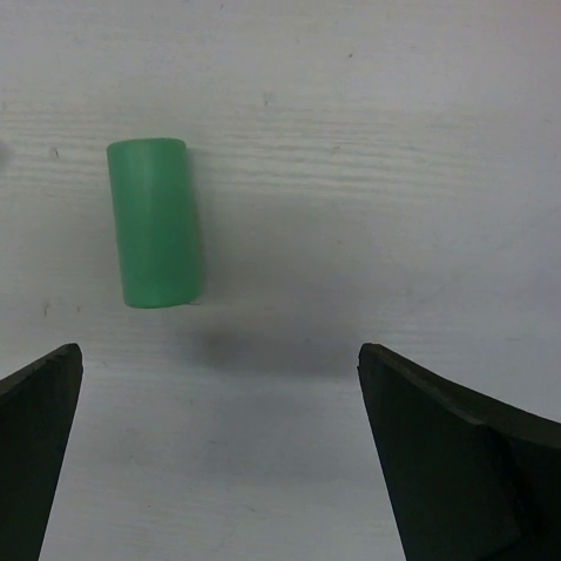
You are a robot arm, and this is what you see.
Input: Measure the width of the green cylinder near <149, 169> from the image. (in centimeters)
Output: Probably around 2.9 cm.
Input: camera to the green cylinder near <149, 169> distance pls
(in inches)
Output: About 6.3 in from the camera.
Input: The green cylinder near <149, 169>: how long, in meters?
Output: 0.059 m or so.
